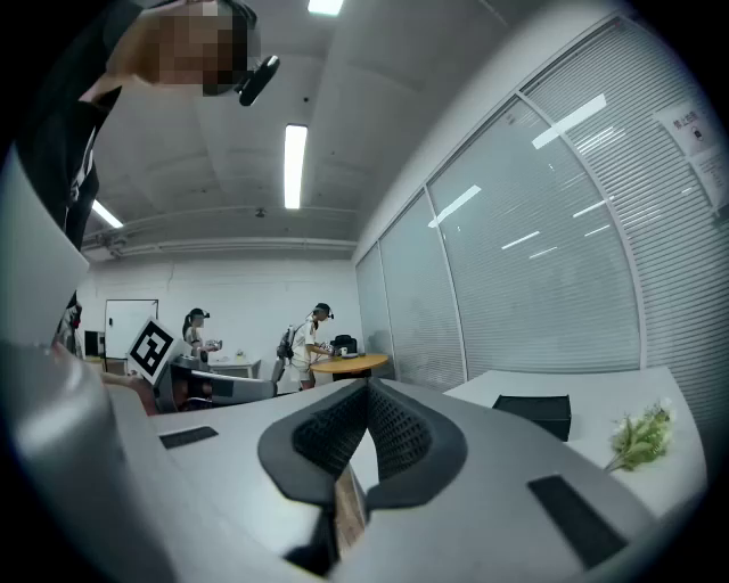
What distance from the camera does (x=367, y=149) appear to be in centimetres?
226.2

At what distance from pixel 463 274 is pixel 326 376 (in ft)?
9.87

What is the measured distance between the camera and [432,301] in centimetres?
157.8

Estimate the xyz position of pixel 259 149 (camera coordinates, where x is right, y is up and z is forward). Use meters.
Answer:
(-1.605, 2.179, 1.884)

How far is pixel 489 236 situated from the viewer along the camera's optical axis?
3.342ft

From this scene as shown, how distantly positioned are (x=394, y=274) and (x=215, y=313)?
10.761ft

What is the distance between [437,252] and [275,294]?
2.92m

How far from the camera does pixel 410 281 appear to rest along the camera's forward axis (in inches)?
74.72

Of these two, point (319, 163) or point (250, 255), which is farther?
point (250, 255)

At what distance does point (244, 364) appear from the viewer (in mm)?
2259

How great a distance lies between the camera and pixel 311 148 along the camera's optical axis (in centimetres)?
210.9

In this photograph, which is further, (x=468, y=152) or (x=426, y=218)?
(x=426, y=218)

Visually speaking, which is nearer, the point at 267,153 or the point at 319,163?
the point at 267,153

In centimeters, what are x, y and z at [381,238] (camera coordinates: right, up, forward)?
(22.9, 84.8, 253.8)

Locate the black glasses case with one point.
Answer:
(532, 413)

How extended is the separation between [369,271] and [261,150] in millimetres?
2639

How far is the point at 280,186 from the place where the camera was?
2.64 metres

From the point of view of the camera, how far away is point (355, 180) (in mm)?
2829
